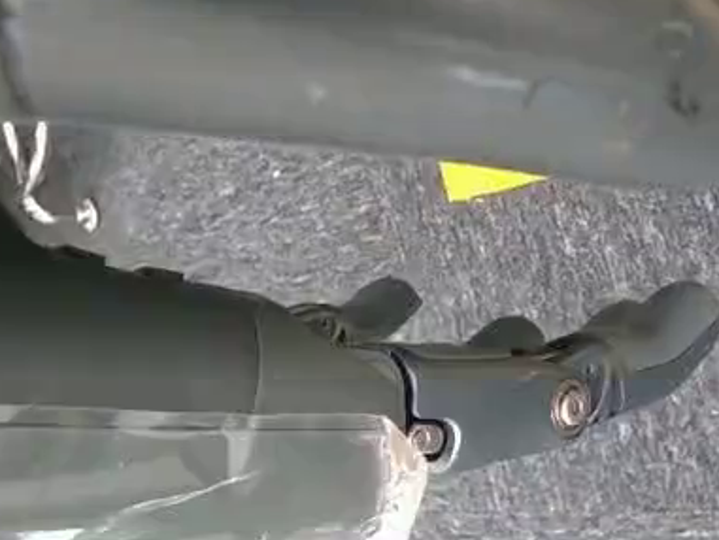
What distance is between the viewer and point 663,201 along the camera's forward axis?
629 mm

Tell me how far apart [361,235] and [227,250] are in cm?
21.5

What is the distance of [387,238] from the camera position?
33.04 inches

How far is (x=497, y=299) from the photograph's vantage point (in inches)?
30.01

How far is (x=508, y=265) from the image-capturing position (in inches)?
29.38

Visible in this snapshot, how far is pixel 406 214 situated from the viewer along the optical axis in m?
0.818

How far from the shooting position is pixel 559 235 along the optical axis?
0.703 meters

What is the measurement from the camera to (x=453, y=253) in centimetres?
78.7

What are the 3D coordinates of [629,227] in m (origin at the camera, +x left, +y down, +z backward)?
(-0.225, -0.035, -0.655)

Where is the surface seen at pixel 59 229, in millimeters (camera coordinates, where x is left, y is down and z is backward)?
(411, -60, -1223)

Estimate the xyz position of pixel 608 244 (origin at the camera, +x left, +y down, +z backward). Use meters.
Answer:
(-0.212, -0.021, -0.671)

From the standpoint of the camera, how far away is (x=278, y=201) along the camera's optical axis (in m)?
0.936

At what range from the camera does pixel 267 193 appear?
3.105 ft
